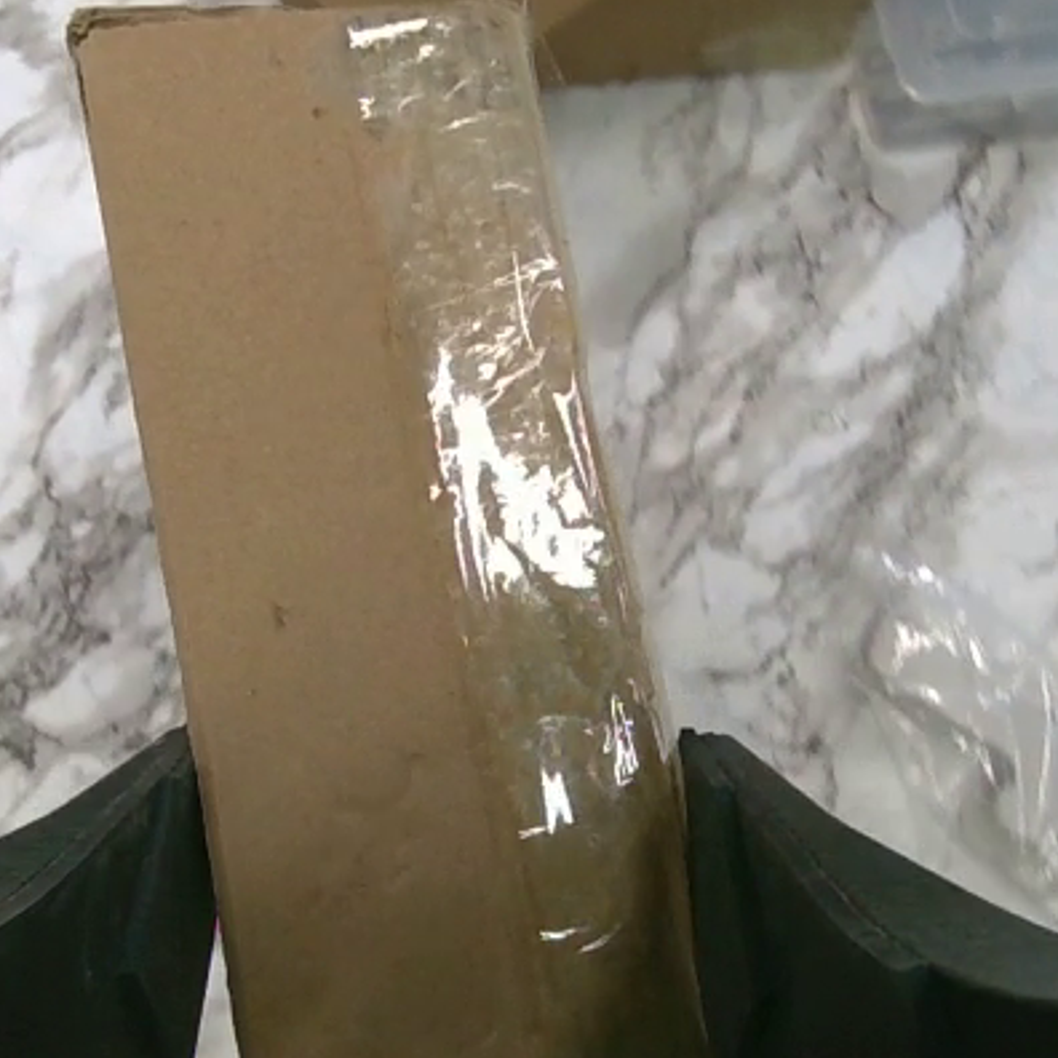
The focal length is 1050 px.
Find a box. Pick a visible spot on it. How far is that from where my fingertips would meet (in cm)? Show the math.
Where the fingertips would meet: pixel (458, 760), depth ≈ 14.9 cm
Box: pixel (313, 375), depth ≈ 14.1 cm
Ahead = object depth - fingertip depth = 14.1 - 14.9 = -0.8 cm
Right of the fingertips ≈ -1.9 cm
Down from the fingertips ≈ -5.3 cm
Straight-line distance = sqrt(ahead^2 + right^2 + down^2) = sqrt((-0.8)^2 + (-1.9)^2 + (-5.3)^2) = 5.7 cm
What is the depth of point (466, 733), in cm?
13.5
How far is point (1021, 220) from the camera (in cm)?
35.1
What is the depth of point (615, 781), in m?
0.14
